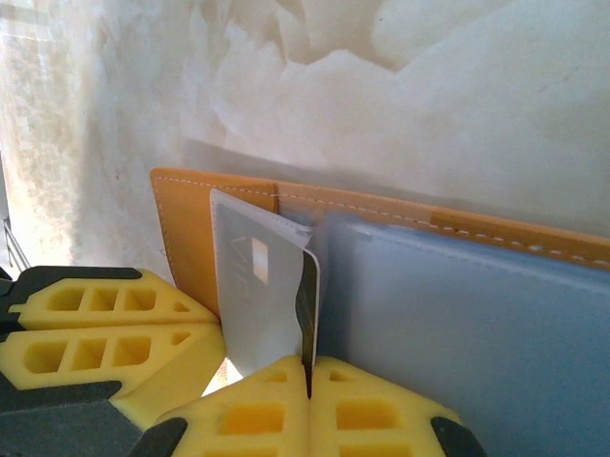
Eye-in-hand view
point (187,203) depth from viewpoint (centimeters):
12.5
closer one (point (595,155), point (14,342)):
point (595,155)
point (83,435) depth from viewpoint (centimeters):
10.7
farther one between point (300,393) and point (319,169):
point (319,169)
camera range to point (7,175) (centimeters):
45.9
spatial distance point (300,393) to point (14,342) (centimeters):
9.2
